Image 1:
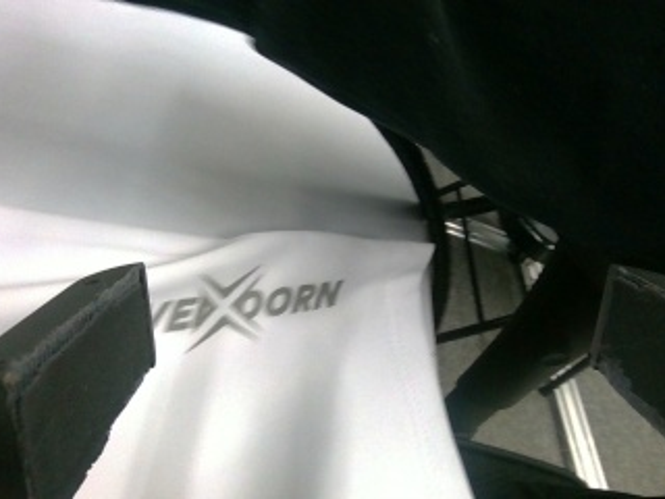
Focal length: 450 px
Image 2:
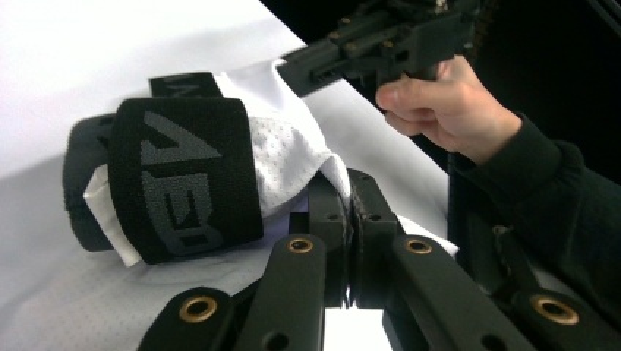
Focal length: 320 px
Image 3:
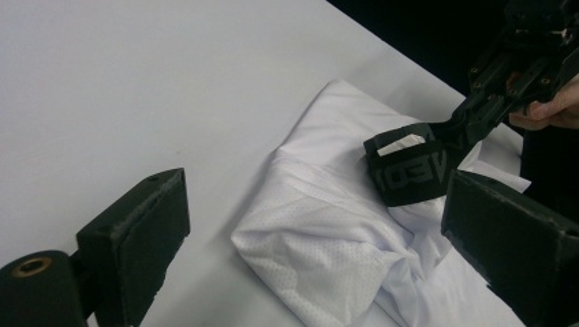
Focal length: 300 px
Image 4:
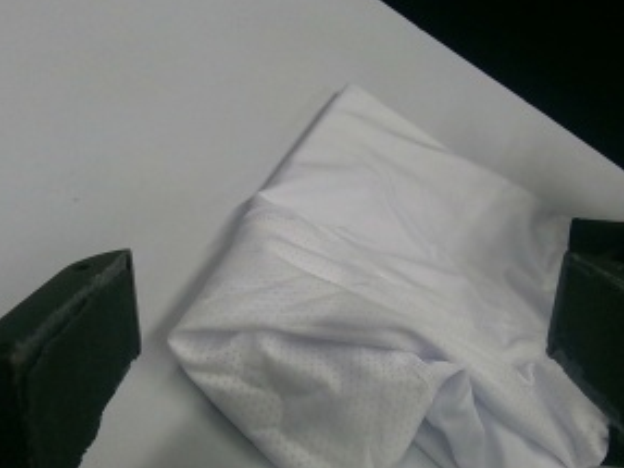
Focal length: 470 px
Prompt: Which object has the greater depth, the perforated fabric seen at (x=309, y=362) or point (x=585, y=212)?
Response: Point (x=585, y=212)

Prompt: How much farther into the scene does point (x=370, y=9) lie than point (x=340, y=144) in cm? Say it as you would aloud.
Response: Eighteen centimetres

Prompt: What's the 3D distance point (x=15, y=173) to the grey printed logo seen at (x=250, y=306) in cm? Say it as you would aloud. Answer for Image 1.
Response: Nine centimetres

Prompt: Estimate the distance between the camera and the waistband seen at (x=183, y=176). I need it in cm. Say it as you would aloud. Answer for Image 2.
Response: Ten centimetres

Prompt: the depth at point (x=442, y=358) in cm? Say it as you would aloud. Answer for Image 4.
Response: Sixteen centimetres

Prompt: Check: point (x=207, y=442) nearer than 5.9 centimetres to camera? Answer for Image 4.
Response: No

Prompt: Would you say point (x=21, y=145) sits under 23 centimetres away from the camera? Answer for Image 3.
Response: Yes

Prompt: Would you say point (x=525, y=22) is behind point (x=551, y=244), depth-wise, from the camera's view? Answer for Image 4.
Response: Yes

